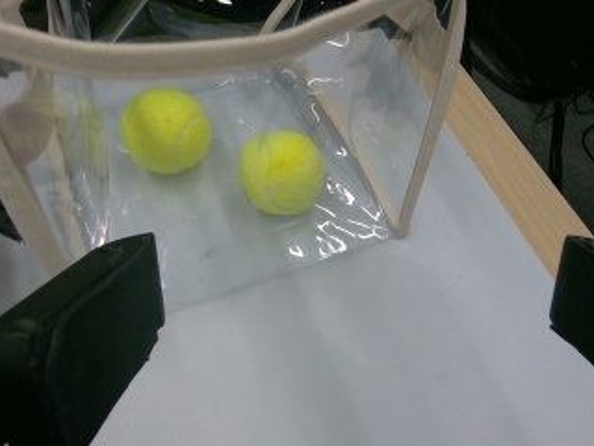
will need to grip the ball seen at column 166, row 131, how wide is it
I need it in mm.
About 66 mm across.
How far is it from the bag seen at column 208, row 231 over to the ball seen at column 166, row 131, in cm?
Just about 8.2 cm.
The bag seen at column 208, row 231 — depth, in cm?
Depth: 32.1 cm.
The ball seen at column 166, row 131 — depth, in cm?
Looks like 30.0 cm.
